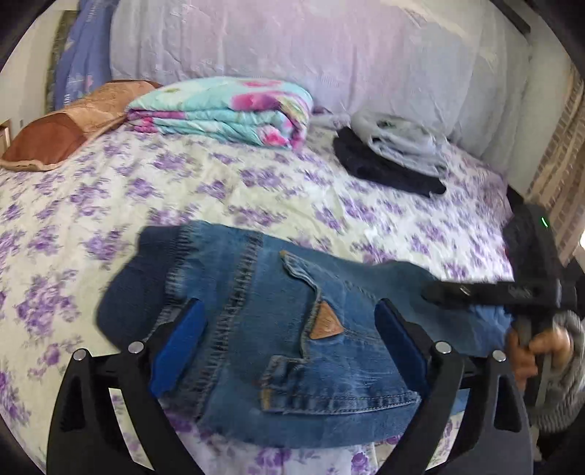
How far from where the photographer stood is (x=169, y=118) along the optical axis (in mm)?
410

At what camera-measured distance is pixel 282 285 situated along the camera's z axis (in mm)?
132

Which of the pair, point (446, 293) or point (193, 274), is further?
point (446, 293)

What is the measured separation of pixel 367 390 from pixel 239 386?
0.232ft

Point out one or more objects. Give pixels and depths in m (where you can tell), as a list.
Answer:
- pale garment (399, 143): 0.424 m
- folded floral quilt (227, 110): 0.407 m
- flowered bed sheet (219, 183): 0.291 m
- brown pillow (73, 121)

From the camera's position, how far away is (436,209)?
0.456 m

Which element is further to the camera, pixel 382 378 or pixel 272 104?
pixel 272 104

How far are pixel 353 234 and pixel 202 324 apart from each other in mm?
231

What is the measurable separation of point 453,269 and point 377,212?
0.164 m

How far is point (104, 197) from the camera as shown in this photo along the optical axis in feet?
0.686

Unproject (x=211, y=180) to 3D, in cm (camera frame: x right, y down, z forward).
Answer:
(-10.9, -8.4, 29.3)

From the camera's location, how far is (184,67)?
0.609 meters

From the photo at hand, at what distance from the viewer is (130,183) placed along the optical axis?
24.5cm

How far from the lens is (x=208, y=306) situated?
0.119m

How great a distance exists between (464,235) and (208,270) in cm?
52.9

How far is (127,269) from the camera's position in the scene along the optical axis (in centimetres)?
11.8

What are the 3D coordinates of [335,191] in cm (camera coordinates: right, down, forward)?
(7.5, -8.0, 35.8)

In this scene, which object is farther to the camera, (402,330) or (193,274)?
(193,274)
